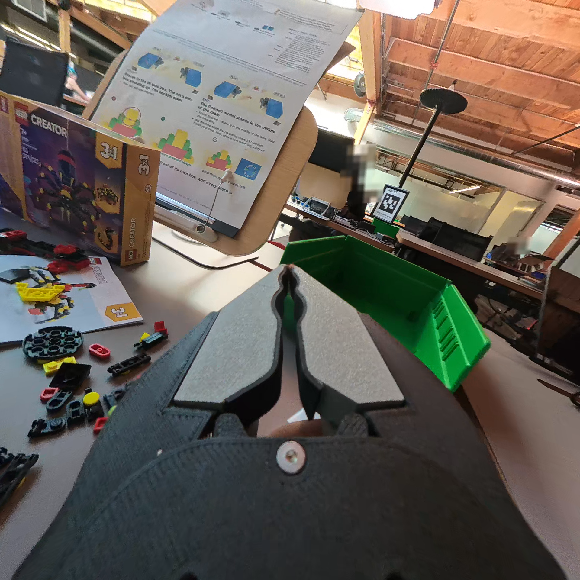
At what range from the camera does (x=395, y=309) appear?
49.3 cm

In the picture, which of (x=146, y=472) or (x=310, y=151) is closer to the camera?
(x=146, y=472)

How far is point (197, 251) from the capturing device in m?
0.416

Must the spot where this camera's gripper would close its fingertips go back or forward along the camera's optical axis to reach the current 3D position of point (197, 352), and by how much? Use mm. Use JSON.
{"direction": "back", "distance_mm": 74}

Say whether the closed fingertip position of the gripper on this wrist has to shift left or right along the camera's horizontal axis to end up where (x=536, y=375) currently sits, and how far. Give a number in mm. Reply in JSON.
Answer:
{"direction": "right", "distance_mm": 394}

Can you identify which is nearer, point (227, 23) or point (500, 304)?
point (227, 23)

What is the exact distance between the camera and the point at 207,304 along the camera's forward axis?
29.5cm

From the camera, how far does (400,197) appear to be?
216.8cm

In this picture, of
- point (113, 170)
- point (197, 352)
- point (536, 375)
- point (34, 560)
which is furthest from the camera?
point (536, 375)

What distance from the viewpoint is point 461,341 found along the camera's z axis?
0.256 metres

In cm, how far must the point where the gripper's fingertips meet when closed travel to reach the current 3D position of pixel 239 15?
50.3

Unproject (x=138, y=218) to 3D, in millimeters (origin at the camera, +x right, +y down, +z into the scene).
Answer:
(-183, -86, 294)

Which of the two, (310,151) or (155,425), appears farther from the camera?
(310,151)

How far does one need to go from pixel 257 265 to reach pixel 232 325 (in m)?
0.382

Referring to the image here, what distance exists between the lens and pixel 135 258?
313mm

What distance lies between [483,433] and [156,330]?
315mm

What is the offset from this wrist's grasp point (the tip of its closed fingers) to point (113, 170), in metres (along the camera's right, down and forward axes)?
(-0.186, -0.112, 0.104)

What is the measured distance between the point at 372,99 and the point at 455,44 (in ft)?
5.035

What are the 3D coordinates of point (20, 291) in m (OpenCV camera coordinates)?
(-0.230, 0.001, 0.207)

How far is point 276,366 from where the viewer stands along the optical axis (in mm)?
73

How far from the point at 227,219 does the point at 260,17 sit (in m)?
0.357

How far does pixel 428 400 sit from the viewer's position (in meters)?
0.065

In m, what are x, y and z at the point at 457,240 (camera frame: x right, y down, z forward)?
(1.554, -0.459, 2.262)

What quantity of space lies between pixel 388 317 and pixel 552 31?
466.6cm

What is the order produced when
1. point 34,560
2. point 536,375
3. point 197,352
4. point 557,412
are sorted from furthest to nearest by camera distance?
point 536,375
point 557,412
point 197,352
point 34,560

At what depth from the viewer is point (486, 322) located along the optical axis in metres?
1.966

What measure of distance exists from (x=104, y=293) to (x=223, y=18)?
0.470 m
